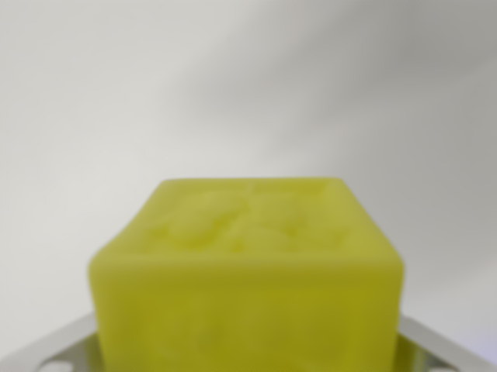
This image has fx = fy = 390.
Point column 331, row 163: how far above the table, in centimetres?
It's 0.0 cm up.

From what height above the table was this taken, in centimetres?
It's 29.0 cm up.

